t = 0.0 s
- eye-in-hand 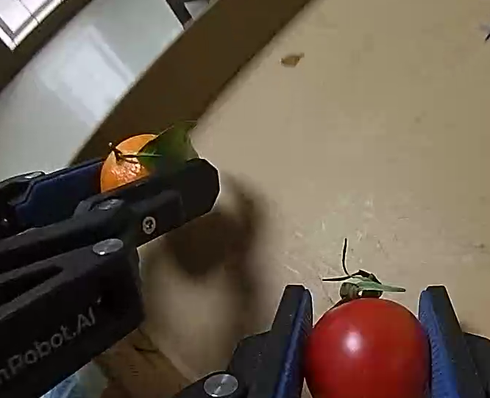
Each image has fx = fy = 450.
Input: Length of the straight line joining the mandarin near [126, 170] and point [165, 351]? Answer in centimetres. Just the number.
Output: 7.1
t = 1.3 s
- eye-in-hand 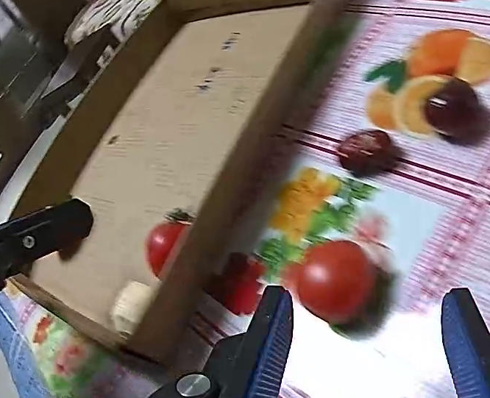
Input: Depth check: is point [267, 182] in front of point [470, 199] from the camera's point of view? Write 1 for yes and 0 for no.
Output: 0
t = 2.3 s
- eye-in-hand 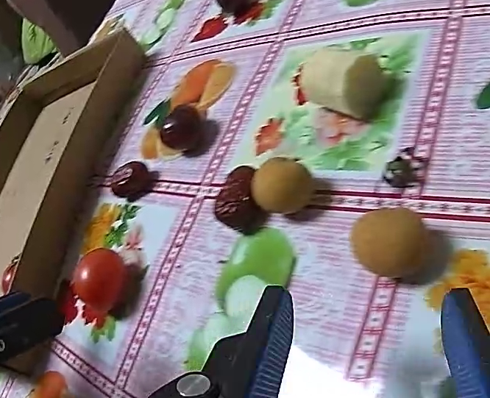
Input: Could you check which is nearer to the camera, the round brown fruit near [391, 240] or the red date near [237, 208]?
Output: round brown fruit
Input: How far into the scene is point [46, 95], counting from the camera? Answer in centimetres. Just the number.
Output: 49.5
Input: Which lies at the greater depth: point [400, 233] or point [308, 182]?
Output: point [308, 182]
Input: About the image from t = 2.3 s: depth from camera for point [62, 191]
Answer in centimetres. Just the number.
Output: 31.5
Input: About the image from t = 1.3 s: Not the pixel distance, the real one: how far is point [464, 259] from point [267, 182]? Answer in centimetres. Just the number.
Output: 12.4
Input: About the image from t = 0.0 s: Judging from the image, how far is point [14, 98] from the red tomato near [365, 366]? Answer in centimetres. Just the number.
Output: 295.6
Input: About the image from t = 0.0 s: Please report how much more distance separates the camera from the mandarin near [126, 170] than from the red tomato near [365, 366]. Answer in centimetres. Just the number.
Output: 6.1
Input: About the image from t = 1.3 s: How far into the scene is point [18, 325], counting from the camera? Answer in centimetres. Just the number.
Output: 32.3
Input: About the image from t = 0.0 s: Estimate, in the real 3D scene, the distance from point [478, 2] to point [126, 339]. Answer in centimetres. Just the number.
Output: 21.1
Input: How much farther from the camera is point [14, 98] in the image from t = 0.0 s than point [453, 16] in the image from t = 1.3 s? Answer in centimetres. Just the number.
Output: 229.5
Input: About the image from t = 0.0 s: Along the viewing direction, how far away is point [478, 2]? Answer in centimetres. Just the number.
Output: 17.8
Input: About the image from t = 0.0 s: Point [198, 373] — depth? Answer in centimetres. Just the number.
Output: 16.0
